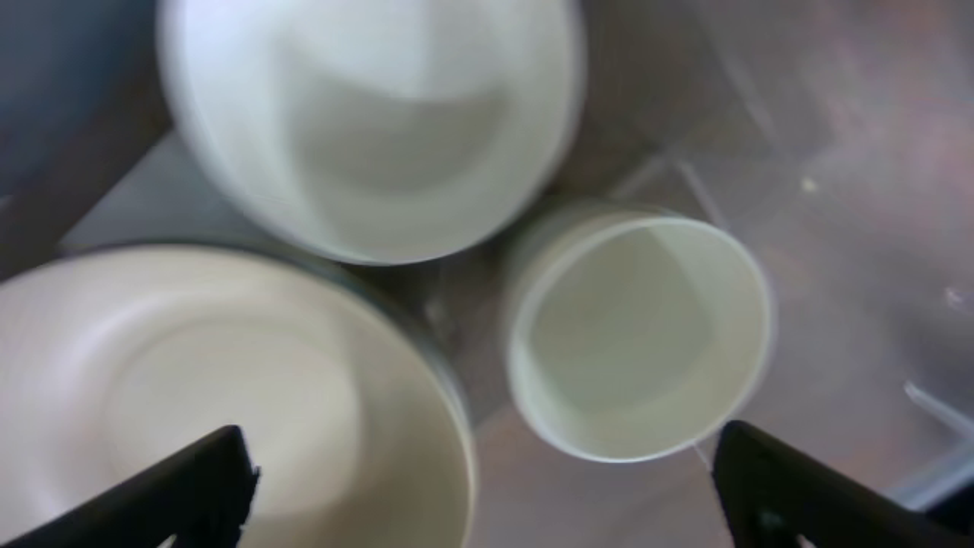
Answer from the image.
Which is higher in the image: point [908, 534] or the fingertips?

The fingertips are higher in the image.

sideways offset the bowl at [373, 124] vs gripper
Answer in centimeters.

About 4.5cm to the left, I think.

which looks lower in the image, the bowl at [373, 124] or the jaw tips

In the image, the jaw tips appear lower than the bowl at [373, 124].

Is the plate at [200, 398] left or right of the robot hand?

My answer: left.

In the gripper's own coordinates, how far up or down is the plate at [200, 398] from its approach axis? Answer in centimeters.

Move the gripper 7.1cm down.

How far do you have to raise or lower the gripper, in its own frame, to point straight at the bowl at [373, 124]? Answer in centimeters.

It's 4.0cm up in the gripper's frame.

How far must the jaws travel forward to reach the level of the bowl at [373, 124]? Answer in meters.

The bowl at [373, 124]: 0.128m.

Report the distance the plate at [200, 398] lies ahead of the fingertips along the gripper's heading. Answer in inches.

Approx. 3.9in.

